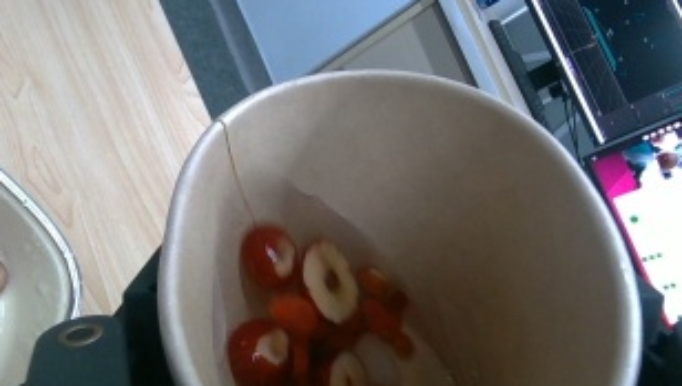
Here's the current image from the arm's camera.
The paper cup seen at (521, 245) is how far from the camera? Use millimeters.
95 millimetres, roughly.
Depth to the surface at (443, 143), please. Use millimeters.
Depth: 105 millimetres.
Give me the depth of the surface at (548, 54). Use millimeters.
Depth: 1850 millimetres.
Tell which is farther away: the surface at (111, 123) or the surface at (437, 140).
I think the surface at (111, 123).
how far away is the surface at (579, 302) from the camera in this shot
Use millimeters.
Around 81 millimetres.
Could you estimate how far the surface at (14, 87) is from the camera? Use millimeters.
It's 333 millimetres away.
the camera and the surface at (401, 185) more than 90 millimetres apart?
yes
Give an estimate of the distance between the surface at (401, 185) and the paper cup seen at (521, 245). Use millimeters.
Somewhere around 34 millimetres.
